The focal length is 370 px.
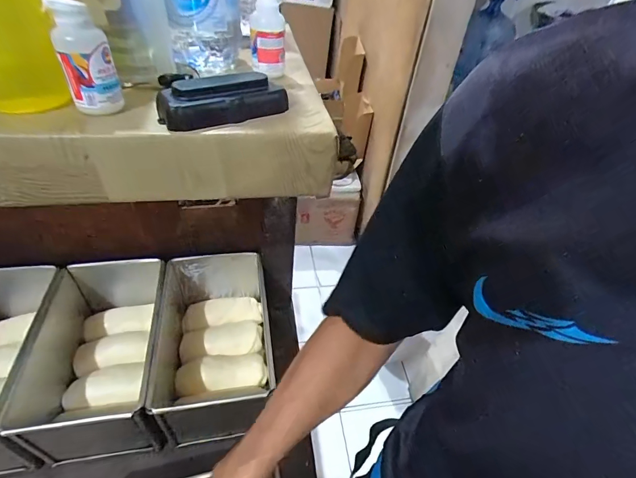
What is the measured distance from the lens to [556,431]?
302mm

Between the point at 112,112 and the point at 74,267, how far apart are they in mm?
385

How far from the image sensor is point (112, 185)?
0.311m

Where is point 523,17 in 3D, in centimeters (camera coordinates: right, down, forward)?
(86.0, -92.3, 151.5)

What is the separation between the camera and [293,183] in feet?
1.112

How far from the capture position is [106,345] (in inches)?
23.37

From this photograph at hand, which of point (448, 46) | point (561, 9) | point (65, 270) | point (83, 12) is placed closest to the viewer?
point (83, 12)

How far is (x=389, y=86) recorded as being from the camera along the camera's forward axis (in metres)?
1.543

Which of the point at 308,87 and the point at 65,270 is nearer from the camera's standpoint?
the point at 308,87

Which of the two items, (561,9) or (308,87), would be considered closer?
(308,87)

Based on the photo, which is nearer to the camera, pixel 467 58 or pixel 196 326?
pixel 196 326

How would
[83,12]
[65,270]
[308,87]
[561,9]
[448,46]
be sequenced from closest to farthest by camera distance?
[83,12] < [308,87] < [65,270] < [448,46] < [561,9]

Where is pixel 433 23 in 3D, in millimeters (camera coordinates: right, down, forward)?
(350, -650, 1107)

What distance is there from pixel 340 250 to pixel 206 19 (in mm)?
1554

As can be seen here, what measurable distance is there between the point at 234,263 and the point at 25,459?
0.373m

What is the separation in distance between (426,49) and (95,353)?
118.9cm

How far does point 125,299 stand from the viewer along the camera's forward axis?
2.142 ft

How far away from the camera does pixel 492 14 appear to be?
148.3 cm

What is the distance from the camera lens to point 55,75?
0.327m

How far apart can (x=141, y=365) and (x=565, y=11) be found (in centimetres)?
202.4

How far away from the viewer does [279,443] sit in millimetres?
363

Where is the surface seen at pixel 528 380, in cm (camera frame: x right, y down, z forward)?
(19.2, 12.9, 32.6)

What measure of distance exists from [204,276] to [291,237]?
0.586ft
